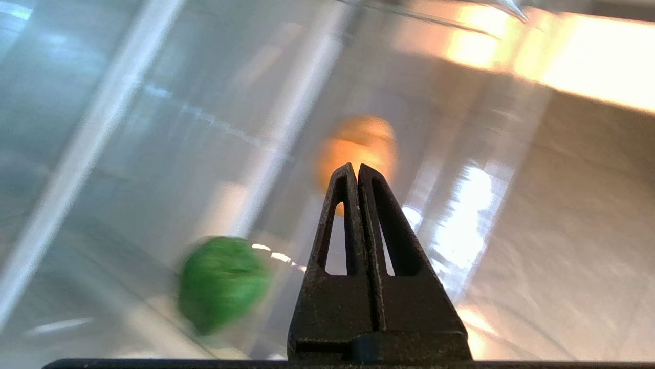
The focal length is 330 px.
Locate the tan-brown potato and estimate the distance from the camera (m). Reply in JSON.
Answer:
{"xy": [357, 140], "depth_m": 0.272}

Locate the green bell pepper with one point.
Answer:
(220, 282)

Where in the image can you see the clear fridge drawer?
(117,102)

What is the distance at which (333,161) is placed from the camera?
0.27 metres
